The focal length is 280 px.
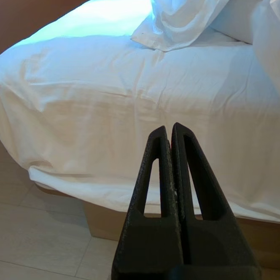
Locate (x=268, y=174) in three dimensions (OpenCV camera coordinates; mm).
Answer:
(227, 61, 478)

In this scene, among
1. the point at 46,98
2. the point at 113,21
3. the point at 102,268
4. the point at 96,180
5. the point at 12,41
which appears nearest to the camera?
the point at 46,98

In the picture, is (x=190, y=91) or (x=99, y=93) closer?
(x=190, y=91)

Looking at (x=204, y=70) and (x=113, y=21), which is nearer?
(x=204, y=70)

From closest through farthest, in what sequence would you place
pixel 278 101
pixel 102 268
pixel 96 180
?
pixel 278 101 < pixel 96 180 < pixel 102 268

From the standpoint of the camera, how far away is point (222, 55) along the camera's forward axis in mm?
498

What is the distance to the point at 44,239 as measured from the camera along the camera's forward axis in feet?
2.835

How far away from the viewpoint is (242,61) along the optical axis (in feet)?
1.581

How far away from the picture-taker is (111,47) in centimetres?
55.6

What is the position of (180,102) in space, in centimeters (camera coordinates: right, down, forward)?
(6.8, -6.3, 46.3)

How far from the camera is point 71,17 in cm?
77.6

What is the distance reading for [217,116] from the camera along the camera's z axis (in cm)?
45.5

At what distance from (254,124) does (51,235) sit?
71.2 centimetres

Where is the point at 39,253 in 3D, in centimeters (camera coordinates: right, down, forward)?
(-30.1, 34.2, 82.6)

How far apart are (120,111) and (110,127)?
4.2cm

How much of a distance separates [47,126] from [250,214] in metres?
0.434

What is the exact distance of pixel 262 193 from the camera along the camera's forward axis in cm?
49.7

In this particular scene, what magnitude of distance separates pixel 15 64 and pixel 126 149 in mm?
283

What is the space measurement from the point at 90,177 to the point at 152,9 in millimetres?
378

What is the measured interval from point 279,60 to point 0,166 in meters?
1.143

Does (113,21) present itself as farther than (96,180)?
Yes

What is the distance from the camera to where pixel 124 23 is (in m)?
0.680

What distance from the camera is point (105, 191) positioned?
0.588 meters
